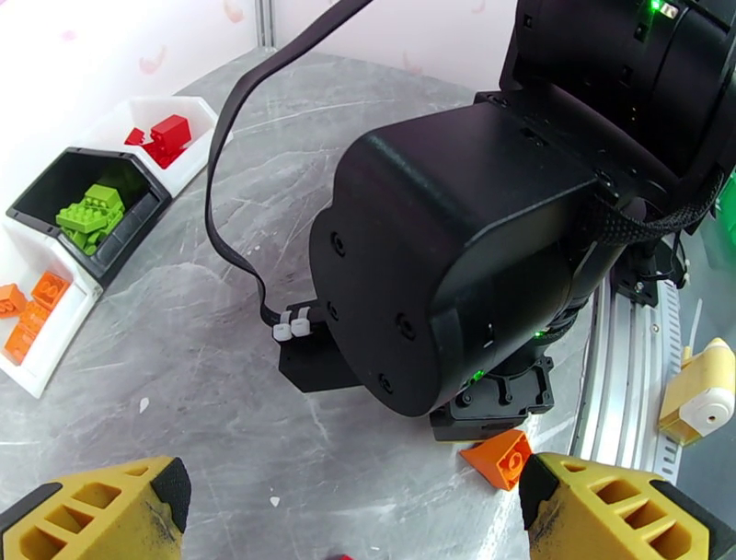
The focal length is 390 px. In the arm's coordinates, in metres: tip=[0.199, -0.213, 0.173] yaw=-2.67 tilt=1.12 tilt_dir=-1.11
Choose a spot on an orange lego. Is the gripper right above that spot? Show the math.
Orange lego: at (500, 458)
Spot straight below the gripper: (353, 516)
Gap right in the image ~ 0.094 m
Gap up in the image ~ 0.030 m
Image right, in the arm's axes = (cos(yaw), sin(yaw)) = (cos(-2.67), sin(-2.67)) = (-0.891, -0.454)
Image up, in the arm's axes = (-sin(yaw), cos(yaw)) = (0.454, -0.891)
Move = gap right * image right + gap up * image up = 0.094 * (-0.891, -0.454) + 0.030 * (0.454, -0.891) = (-0.070, -0.069) m
Target = tip + move = (0.199, -0.213) + (-0.070, -0.069) = (0.129, -0.282) m
Distance to move = sqrt((-0.070)**2 + (-0.069)**2) = 0.098 m
Lined up (within 0.02 m)? 0.098 >= 0.02, so no
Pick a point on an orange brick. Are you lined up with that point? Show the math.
Orange brick: at (51, 286)
Spot straight below the gripper: (353, 516)
Gap right in the image ~ -0.303 m
Gap up in the image ~ 0.161 m
Image right, in the arm's axes = (cos(yaw), sin(yaw)) = (cos(-2.67), sin(-2.67)) = (-0.891, -0.454)
Image up, in the arm's axes = (-sin(yaw), cos(yaw)) = (0.454, -0.891)
Move = gap right * image right + gap up * image up = -0.303 * (-0.891, -0.454) + 0.161 * (0.454, -0.891) = (0.343, -0.006) m
Target = tip + move = (0.199, -0.213) + (0.343, -0.006) = (0.542, -0.219) m
Distance to move = sqrt(0.343**2 + (-0.006)**2) = 0.343 m
Lined up (within 0.02 m)? 0.343 >= 0.02, so no
